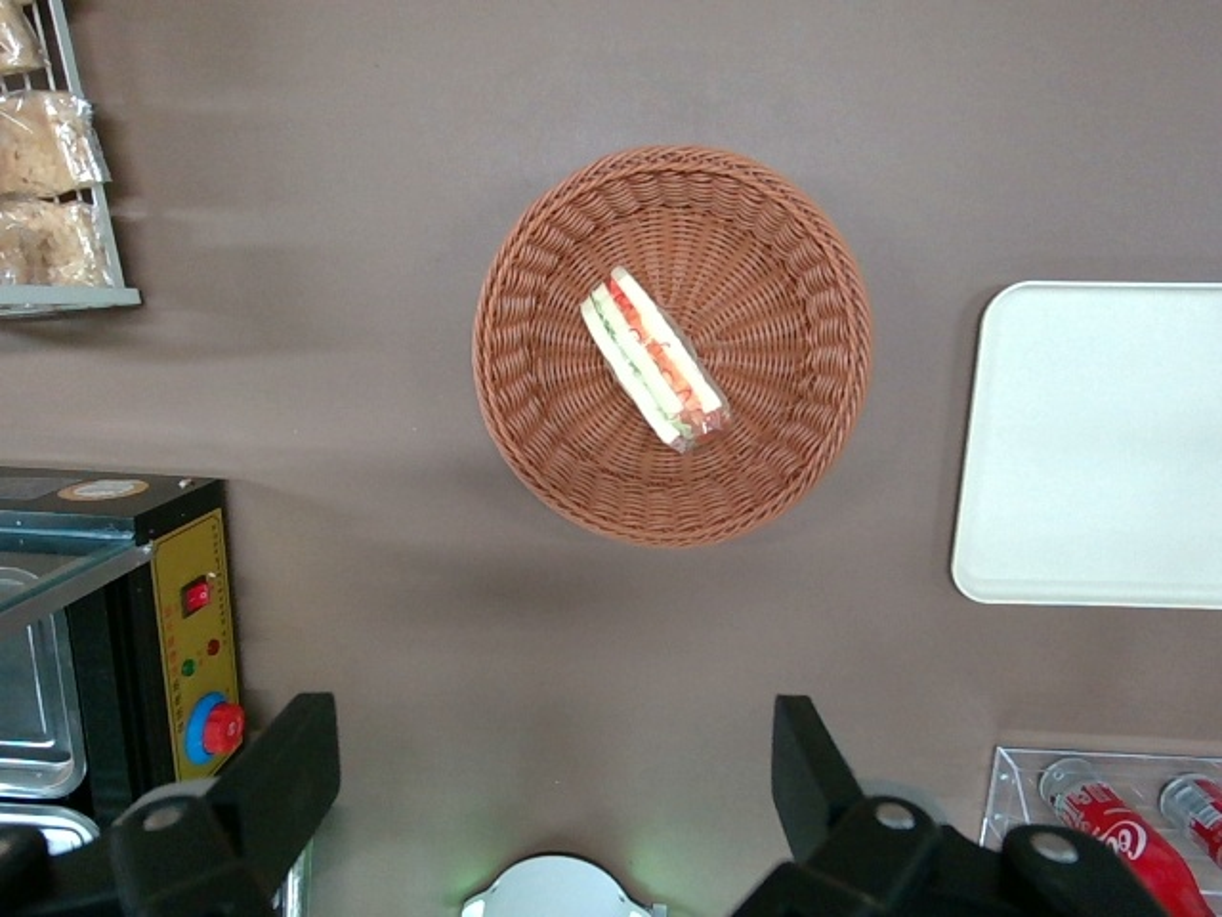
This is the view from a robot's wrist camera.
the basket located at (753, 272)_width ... 11.4 in
